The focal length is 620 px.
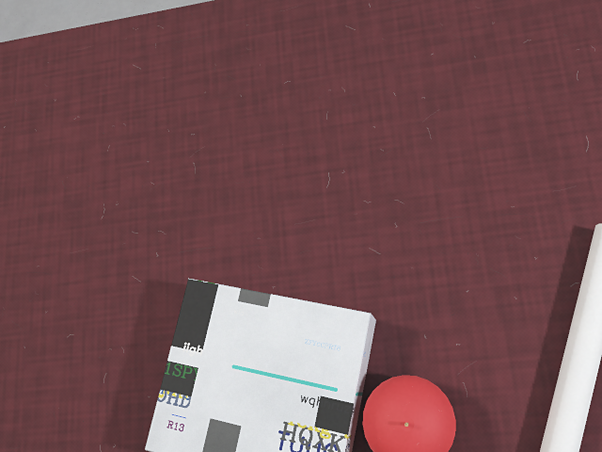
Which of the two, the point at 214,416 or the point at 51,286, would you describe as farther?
the point at 51,286

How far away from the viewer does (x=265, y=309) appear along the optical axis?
479 mm

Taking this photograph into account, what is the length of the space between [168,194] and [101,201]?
0.226 feet

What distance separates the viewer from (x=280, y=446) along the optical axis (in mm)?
450

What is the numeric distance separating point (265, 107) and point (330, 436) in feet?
0.98

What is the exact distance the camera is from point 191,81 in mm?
603

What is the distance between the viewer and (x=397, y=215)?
20.72 inches

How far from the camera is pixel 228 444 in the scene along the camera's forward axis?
459 mm

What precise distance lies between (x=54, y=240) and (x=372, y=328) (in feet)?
1.04

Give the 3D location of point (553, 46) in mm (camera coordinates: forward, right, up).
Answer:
(537, 220, 156)

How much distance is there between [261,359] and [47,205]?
0.28m

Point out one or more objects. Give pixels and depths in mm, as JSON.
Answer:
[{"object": "box", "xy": [261, 374], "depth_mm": 467}]

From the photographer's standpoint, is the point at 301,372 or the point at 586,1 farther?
the point at 586,1

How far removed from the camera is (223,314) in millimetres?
485

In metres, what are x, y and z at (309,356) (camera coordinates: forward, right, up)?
(0.463, 0.007, -0.098)

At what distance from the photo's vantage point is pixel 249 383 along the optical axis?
46.7 centimetres

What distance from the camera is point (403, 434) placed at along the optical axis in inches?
16.64

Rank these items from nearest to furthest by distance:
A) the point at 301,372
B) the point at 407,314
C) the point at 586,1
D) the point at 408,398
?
the point at 408,398 < the point at 301,372 < the point at 407,314 < the point at 586,1
